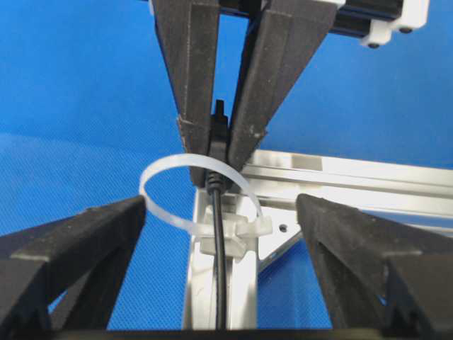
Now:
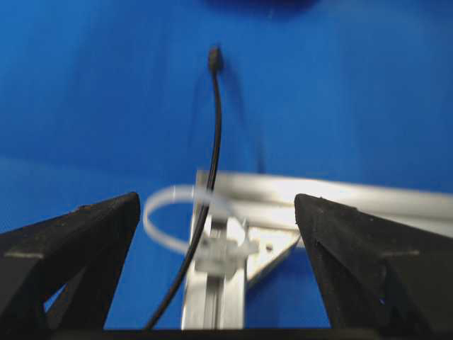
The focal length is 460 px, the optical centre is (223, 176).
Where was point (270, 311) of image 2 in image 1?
[283, 297]
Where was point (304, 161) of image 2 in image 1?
[319, 137]
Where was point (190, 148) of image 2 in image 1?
hidden
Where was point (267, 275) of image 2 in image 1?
[279, 259]
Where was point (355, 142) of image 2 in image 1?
[375, 118]
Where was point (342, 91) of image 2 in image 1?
[360, 65]
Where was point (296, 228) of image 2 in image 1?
hidden
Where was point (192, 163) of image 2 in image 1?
hidden
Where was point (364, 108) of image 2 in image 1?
[385, 83]
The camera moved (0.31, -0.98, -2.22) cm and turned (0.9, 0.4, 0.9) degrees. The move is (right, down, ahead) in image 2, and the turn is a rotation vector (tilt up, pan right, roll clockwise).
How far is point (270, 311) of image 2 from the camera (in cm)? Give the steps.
In image 1: (283, 297)
Lens distortion: small
Without the rotation = (283, 297) rotated by (-0.9, -0.4, -0.9) degrees = (282, 304)
Disparity in x = 282 - 270 = 12 px
Pixels from centre = 282 - 223 = 59 px
Depth = (focal length · move right - pixels from centre · move ahead) / disparity = (460 · 0.31 - 59 · (-2.22)) / 12 = (142.6 - (-130.98)) / 12 = 273.58 / 12 = 22.8 cm
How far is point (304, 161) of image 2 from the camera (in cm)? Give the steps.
In image 1: (319, 137)
Lens distortion: small
Without the rotation = (319, 137) rotated by (-0.9, -0.4, -0.9) degrees = (315, 143)
Disparity in y = 143 - 161 = -18 px
Pixels from centre = 143 - 176 = -33 px
Depth = (focal length · move down - pixels from centre · move ahead) / disparity = (460 · (-0.98) - (-33) · (-2.22)) / (-18) = (-450.8 - 73.26) / (-18) = -524.06 / (-18) = 29.1 cm
